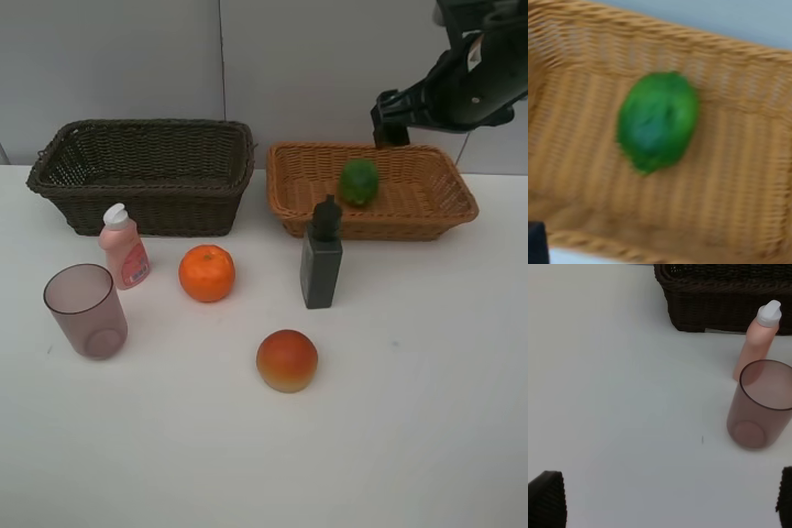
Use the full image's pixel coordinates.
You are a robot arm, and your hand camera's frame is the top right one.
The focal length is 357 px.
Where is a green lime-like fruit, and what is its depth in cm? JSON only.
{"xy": [656, 121], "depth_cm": 26.1}
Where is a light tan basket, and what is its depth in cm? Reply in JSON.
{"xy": [758, 59], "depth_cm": 29.8}
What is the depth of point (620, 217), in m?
0.295
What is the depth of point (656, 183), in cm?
30.8
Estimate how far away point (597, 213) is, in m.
0.294
